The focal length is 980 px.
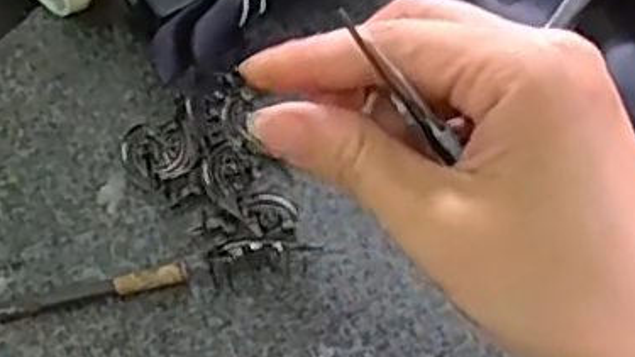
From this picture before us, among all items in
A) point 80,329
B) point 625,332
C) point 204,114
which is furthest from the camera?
point 204,114

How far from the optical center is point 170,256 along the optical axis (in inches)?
13.44

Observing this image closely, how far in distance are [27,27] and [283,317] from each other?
16.4 centimetres

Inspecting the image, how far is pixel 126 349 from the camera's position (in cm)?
32.3

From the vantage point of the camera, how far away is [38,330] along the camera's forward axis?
0.325 meters

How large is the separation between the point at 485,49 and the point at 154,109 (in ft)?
0.553

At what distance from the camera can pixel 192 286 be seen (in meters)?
0.335

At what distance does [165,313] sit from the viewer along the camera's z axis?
0.330 m

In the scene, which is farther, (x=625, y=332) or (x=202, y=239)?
(x=202, y=239)

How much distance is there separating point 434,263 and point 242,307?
0.107 meters

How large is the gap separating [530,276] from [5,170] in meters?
0.207

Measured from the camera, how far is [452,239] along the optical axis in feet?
0.781

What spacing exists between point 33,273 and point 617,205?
19.8 centimetres

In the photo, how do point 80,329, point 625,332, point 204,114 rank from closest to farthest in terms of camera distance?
1. point 625,332
2. point 80,329
3. point 204,114

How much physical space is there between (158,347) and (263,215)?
5.9 cm

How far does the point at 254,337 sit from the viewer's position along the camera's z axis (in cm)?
32.7

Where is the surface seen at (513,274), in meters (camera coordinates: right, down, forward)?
(0.045, 0.022, 0.234)

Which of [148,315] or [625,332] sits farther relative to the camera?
[148,315]

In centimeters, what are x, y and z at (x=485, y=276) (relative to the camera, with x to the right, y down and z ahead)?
(3.9, 2.3, 23.7)

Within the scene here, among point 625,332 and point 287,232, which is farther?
point 287,232

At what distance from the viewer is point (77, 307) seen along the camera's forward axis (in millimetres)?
329

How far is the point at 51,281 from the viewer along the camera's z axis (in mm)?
334

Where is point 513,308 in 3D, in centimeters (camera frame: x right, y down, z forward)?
(4.5, 3.0, 23.7)
